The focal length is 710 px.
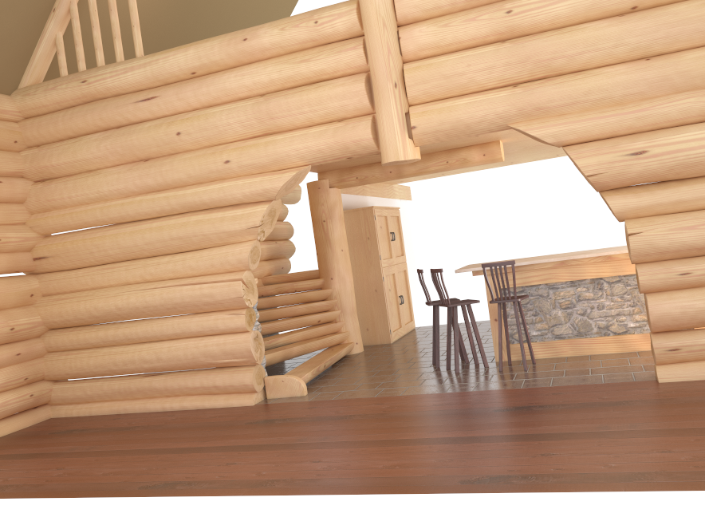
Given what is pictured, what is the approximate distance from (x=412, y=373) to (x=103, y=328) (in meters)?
4.11

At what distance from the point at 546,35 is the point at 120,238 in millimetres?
5641

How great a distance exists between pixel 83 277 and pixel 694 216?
7331mm

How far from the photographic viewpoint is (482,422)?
6.42 meters

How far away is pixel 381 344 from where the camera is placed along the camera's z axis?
40.5 feet

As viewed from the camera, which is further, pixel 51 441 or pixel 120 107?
pixel 120 107

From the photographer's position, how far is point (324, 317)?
11421mm

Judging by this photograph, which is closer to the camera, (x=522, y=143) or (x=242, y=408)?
(x=242, y=408)

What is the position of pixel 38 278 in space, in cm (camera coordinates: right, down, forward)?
(-431, 20, 958)

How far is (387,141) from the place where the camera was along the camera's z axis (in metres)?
7.73

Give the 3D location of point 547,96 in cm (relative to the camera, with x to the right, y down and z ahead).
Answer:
(199, -171, 728)

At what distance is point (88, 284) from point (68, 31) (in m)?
3.54

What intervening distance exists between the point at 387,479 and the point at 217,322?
404cm

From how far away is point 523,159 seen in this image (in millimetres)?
14296

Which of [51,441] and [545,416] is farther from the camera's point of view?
[51,441]

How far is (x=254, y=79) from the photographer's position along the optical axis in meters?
8.35

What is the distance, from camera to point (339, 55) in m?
7.99

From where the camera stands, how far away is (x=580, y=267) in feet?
29.2

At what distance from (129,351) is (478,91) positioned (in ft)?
17.6

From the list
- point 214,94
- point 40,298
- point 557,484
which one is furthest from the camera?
point 40,298

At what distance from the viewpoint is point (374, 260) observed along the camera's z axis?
40.4 ft

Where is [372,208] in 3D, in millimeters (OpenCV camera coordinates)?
(336, -967, 12262)

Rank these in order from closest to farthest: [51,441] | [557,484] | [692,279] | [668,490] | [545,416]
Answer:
[668,490], [557,484], [545,416], [692,279], [51,441]
